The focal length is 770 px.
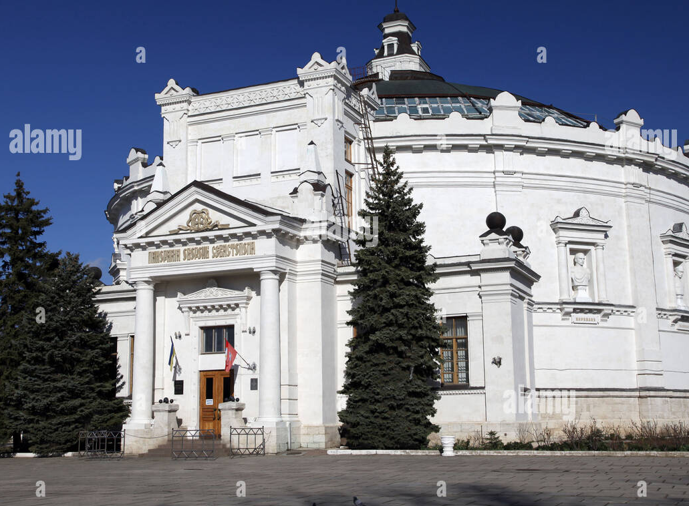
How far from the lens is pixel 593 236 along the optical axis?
122 ft

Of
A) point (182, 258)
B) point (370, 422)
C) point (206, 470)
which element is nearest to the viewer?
point (206, 470)

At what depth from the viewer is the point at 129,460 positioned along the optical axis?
83.4ft

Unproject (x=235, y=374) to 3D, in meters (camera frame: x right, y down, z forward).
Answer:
(-4.11, 4.60, 29.05)

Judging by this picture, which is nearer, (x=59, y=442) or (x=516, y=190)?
(x=59, y=442)

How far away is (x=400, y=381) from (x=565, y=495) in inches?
556

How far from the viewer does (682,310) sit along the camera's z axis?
38620mm

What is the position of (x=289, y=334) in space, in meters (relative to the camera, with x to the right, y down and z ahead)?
(-2.04, 2.99, 28.39)

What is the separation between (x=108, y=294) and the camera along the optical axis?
110ft

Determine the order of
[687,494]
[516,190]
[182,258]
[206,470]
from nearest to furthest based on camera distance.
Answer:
1. [687,494]
2. [206,470]
3. [182,258]
4. [516,190]

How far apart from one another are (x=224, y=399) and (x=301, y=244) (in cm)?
656

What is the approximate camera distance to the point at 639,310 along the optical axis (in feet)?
121

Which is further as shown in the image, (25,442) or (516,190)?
(516,190)

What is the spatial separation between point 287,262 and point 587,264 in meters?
16.1

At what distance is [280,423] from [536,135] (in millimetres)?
19174

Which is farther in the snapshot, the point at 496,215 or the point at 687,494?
the point at 496,215

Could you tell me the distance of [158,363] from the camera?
99.9ft

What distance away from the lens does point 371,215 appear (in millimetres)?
27095

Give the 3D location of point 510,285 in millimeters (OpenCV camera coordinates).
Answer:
(5970, 1163, 27712)

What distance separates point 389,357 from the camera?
25676 mm

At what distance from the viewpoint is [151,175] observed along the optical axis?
41.5 m

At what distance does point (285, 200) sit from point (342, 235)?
2.86 metres

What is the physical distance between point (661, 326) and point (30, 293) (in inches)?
1142
